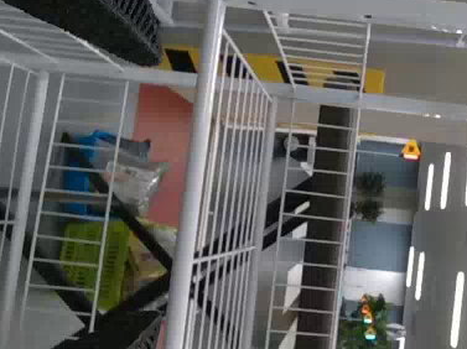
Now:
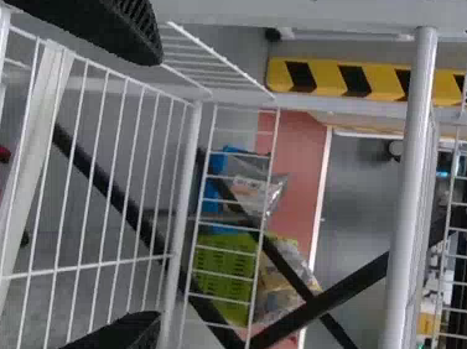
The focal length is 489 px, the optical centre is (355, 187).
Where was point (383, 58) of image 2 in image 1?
[264, 49]
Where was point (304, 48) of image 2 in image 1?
[184, 36]
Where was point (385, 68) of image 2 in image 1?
[267, 59]
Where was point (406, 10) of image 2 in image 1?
out of view
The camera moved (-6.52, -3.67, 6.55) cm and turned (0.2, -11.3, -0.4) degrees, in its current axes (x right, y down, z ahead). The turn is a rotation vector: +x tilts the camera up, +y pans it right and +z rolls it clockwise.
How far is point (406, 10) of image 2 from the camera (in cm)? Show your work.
In image 1: out of view, so can't triangulate
Estimated depth ~ 26.1 cm
